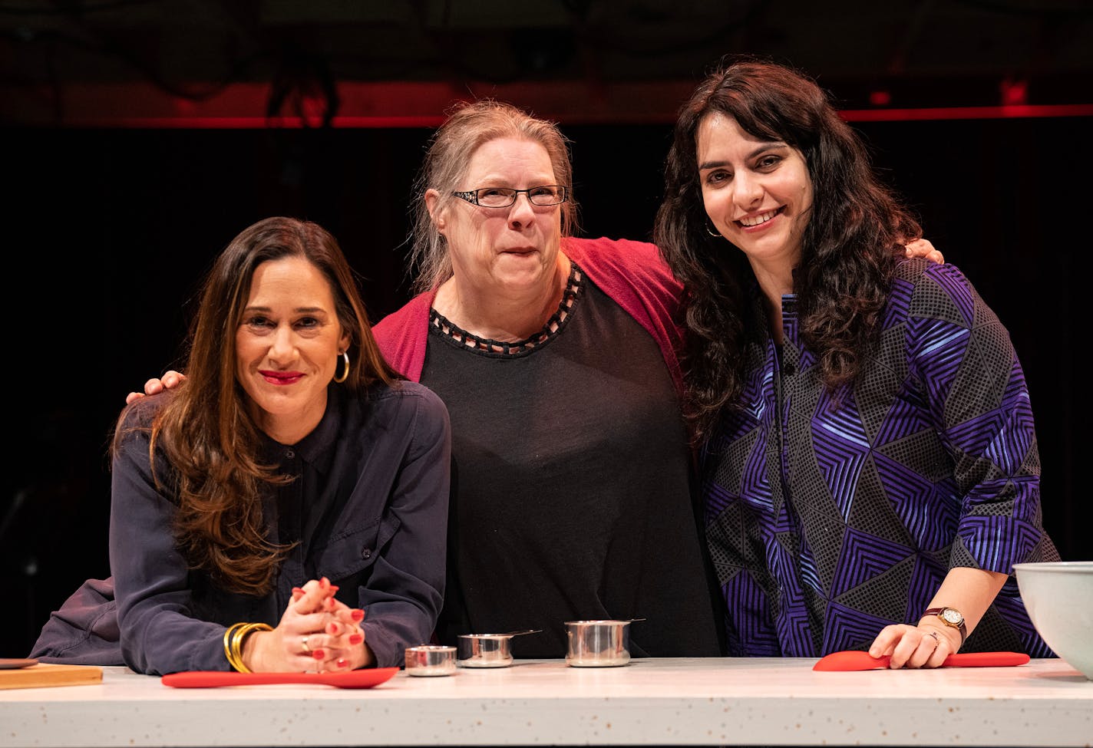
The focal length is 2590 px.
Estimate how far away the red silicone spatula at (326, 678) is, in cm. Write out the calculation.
Edge pixels: (162, 682), (392, 678)
Physical size ≈ 26.8 cm
Size in pixels = √((392 − 162)² + (682 − 678)²) = 230 px
Distance from the camera = focal length × physical size / size in pixels = 2590 × 26.8 / 230 = 301.8 cm
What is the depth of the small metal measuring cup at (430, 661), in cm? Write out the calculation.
Edge pixels: (404, 661), (456, 661)
Physical size ≈ 6.3 cm
Size in pixels = 456 − 404 = 52 px
Distance from the camera = focal length × physical size / size in pixels = 2590 × 6.3 / 52 = 313.8 cm
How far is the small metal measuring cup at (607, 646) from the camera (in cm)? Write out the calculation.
Edge pixels: (567, 622), (639, 621)
Physical size ≈ 9.0 cm
Size in pixels = √((639 − 567)² + (622 − 621)²) = 72 px
Distance from the camera = focal length × physical size / size in pixels = 2590 × 9.0 / 72 = 323.8 cm
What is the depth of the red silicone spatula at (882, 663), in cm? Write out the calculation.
Edge pixels: (817, 661), (1029, 660)
Physical size ≈ 26.1 cm
Size in pixels = √((1029 − 817)² + (661 − 660)²) = 212 px
Distance from the camera = focal length × physical size / size in pixels = 2590 × 26.1 / 212 = 318.9 cm
